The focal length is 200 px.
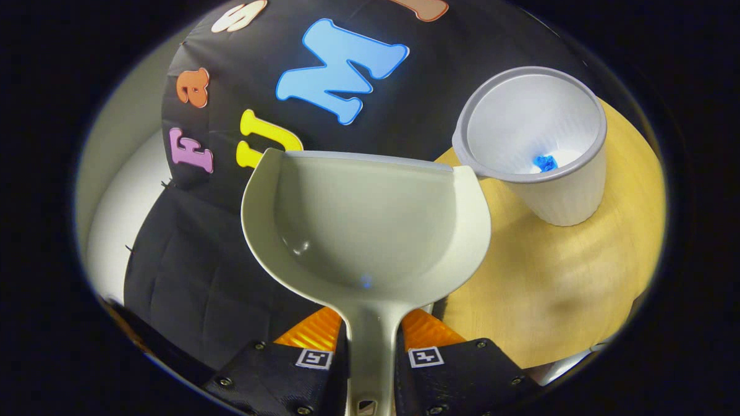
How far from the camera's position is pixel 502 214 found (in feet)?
0.993

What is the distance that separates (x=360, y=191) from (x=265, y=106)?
1.713 ft

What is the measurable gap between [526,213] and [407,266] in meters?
0.258

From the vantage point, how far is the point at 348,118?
49.9cm

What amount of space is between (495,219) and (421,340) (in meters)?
0.316

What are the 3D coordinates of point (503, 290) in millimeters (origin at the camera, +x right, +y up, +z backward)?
(204, -141, -226)

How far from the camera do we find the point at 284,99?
0.441 metres

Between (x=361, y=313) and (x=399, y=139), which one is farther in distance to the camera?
(x=399, y=139)

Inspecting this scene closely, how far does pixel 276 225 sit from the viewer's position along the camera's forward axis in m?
0.156

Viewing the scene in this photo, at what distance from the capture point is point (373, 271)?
15.2cm

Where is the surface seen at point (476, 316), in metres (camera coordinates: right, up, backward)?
(0.173, -0.197, -0.242)

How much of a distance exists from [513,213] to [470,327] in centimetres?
23.3

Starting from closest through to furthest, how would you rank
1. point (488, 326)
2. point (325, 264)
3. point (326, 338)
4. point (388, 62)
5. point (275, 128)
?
point (326, 338), point (325, 264), point (488, 326), point (388, 62), point (275, 128)

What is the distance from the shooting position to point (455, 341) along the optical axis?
74 mm

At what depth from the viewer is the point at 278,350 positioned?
0.061 metres

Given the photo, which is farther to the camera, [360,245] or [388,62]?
[388,62]

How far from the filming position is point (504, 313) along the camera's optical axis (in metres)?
0.201
